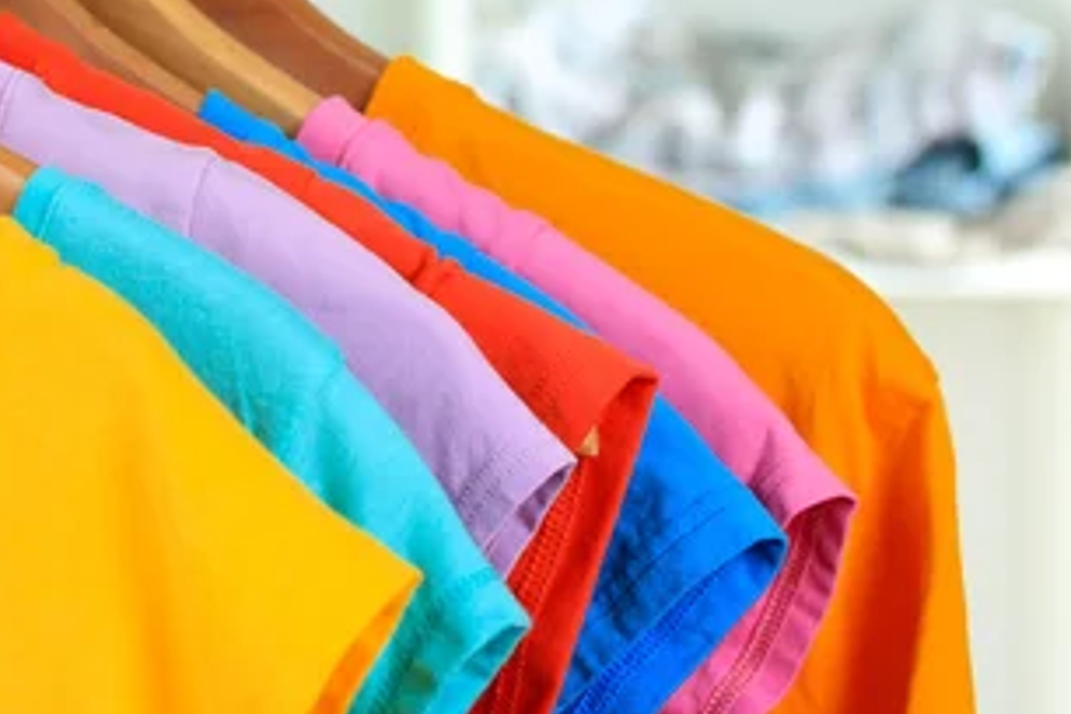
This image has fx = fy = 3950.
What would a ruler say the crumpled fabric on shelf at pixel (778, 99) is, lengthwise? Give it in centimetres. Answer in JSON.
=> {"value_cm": 32}
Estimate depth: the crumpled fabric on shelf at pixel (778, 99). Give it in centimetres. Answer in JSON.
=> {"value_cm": 219}
